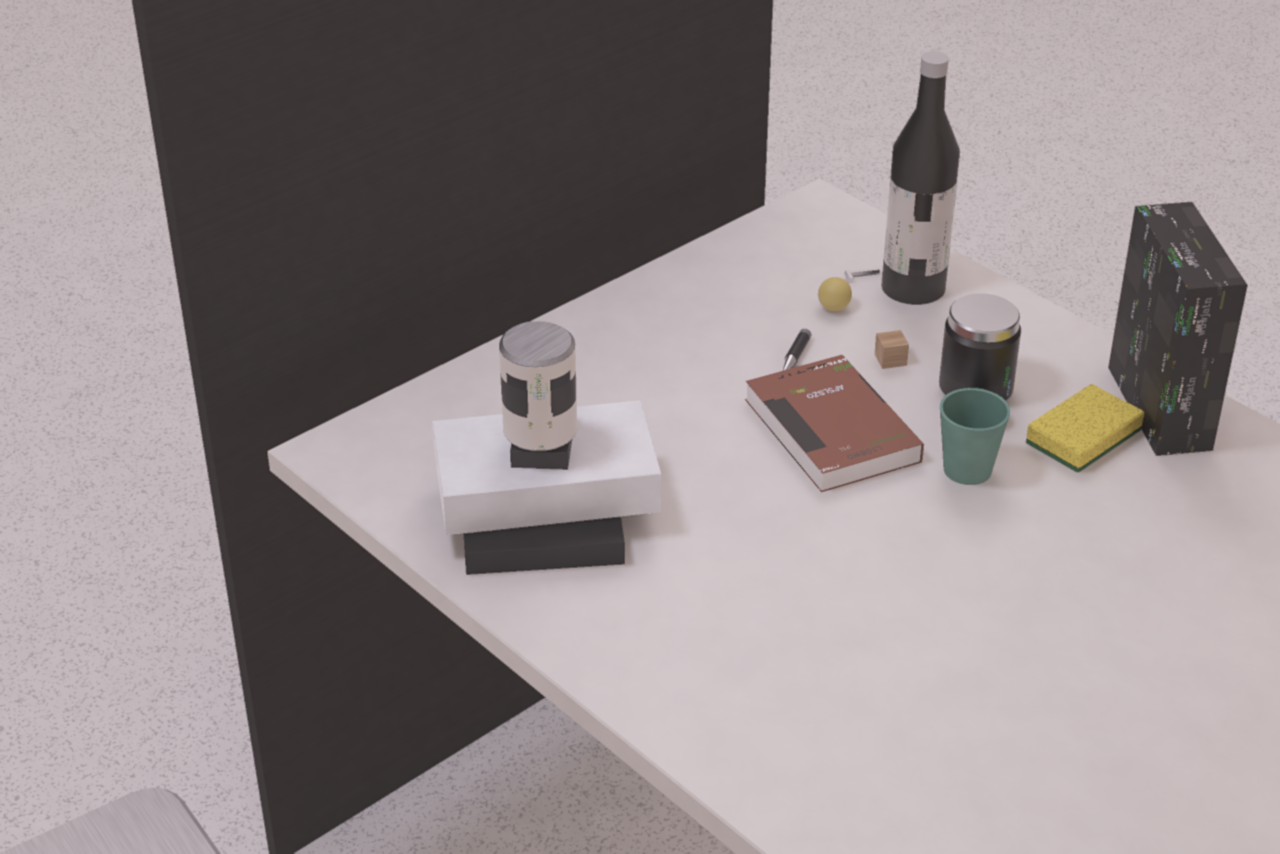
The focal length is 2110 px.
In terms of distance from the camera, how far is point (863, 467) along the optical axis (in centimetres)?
219.4

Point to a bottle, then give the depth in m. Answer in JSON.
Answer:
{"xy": [922, 194], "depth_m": 2.368}

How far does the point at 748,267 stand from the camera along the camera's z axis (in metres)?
2.522

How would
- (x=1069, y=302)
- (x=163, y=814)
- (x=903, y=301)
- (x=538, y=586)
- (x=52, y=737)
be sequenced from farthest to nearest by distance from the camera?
(x=1069, y=302) → (x=52, y=737) → (x=903, y=301) → (x=163, y=814) → (x=538, y=586)

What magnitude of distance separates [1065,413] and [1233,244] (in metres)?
1.836

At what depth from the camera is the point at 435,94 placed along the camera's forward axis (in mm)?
2315

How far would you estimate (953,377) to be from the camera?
7.497 feet

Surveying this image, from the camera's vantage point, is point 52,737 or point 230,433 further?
point 52,737

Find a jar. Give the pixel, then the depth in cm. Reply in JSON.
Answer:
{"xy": [980, 345], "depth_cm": 224.6}

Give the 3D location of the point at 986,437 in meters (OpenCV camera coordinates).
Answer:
(0.353, 0.011, 2.146)

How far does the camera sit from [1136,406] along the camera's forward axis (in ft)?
7.472

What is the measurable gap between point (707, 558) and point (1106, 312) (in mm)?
1852

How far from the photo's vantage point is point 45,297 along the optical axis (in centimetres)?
379.7

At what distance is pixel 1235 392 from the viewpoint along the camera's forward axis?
11.705 feet

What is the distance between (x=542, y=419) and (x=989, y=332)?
1.678 ft

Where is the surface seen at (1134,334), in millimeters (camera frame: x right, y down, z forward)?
(531, -99, 2264)

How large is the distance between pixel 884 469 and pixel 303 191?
68.4 cm

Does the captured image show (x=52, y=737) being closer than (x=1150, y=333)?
No

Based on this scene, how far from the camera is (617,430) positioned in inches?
84.20
